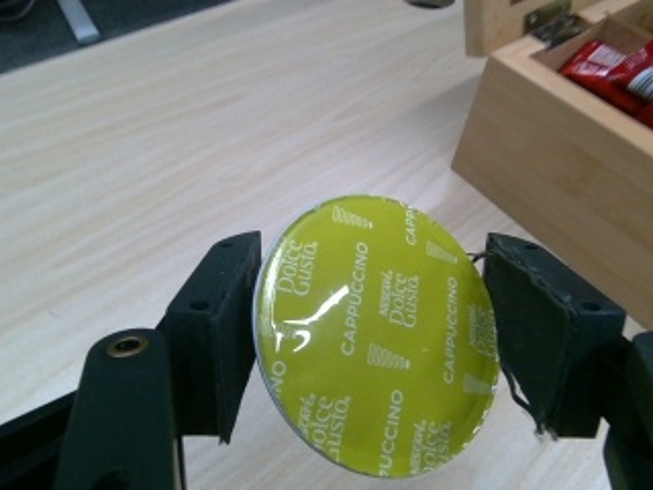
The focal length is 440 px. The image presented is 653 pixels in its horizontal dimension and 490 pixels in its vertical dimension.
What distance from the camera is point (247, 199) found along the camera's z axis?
0.811 feet

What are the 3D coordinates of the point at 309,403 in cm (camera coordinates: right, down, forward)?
(-0.3, 2.9, 8.1)

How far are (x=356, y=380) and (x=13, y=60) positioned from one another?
1.80 meters

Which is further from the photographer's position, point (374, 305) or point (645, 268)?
point (645, 268)

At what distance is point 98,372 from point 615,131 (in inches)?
7.64

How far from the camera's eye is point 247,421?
179mm

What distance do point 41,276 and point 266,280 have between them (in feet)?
0.60

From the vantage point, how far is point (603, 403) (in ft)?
0.23

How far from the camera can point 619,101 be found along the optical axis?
0.677 feet

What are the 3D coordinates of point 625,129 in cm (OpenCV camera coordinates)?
(11.9, -4.6, 17.3)

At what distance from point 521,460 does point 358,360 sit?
128 millimetres

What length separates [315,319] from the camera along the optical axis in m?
0.09

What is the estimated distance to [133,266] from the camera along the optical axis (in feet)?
0.73

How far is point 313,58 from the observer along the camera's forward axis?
328 mm

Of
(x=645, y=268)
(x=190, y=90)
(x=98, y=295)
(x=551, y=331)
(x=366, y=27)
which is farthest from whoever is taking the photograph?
(x=366, y=27)

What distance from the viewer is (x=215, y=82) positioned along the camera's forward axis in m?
0.31

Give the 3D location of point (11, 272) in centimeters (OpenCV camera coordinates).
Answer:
(-15.4, 1.3, 21.9)

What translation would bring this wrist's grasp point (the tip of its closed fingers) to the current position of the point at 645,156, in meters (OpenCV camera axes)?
(0.111, -0.042, 0.054)

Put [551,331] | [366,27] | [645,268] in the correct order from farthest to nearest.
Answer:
[366,27], [645,268], [551,331]

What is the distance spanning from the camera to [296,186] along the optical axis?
253mm

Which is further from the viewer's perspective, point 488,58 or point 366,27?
point 366,27

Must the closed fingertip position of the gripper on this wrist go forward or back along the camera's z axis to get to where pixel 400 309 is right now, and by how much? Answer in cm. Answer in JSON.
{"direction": "back", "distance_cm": 2.4}

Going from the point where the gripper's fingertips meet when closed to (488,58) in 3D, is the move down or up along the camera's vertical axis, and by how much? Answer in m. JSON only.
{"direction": "up", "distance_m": 0.095}

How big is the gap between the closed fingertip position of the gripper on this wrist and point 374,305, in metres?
0.03

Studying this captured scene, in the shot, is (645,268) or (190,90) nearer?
(645,268)

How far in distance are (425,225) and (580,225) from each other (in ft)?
0.48

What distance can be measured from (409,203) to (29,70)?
0.28m
